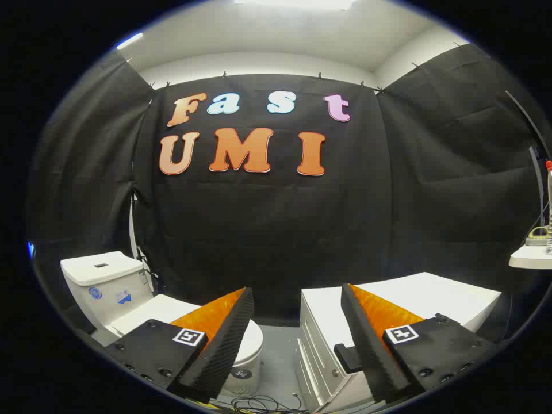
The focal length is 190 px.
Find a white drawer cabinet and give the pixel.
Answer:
(432, 296)

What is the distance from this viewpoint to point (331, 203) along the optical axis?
1119 mm

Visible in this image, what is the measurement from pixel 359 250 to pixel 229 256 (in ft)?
2.849

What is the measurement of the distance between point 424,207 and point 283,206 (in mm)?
883

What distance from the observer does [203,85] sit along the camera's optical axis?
3.791 feet

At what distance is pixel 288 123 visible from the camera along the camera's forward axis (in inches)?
44.27

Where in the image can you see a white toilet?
(108, 287)

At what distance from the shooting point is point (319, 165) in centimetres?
112.1

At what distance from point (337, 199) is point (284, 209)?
0.336 meters

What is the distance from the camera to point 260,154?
113.3cm

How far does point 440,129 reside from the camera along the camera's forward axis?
0.652 m

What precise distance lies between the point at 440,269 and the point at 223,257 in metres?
1.379

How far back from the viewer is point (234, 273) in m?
1.158

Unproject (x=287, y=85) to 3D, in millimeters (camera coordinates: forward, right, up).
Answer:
(1125, 48, 1067)

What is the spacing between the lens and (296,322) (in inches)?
45.40

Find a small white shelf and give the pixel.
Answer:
[532,260]

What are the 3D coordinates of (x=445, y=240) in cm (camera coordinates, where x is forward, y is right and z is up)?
(68.6, 93.2, -21.5)
